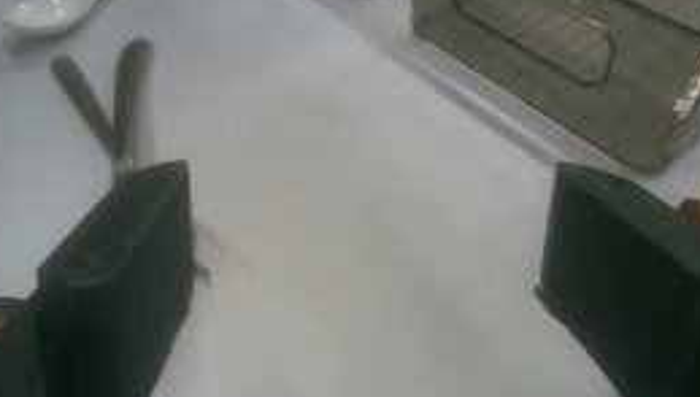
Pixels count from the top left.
Operator: Which is closest to the camera between the surface at [52, 298] and the surface at [241, 252]?
Robot: The surface at [52, 298]
Operator: Work out how far the surface at [250, 352] is from the camera's viewpoint. No need to be exact.
Robot: 225 millimetres
Operator: depth of the surface at [317, 6]
No need to be exact.
Robot: 350 millimetres
Operator: How far from the camera would you say the surface at [279, 233] is? No need to be exact.
Robot: 256 millimetres
Operator: Estimate the camera's range to the surface at [422, 63]. No need to be exact.
Robot: 314 millimetres
Operator: Report the depth value at the surface at [141, 133]. No need to be exact.
Robot: 297 millimetres
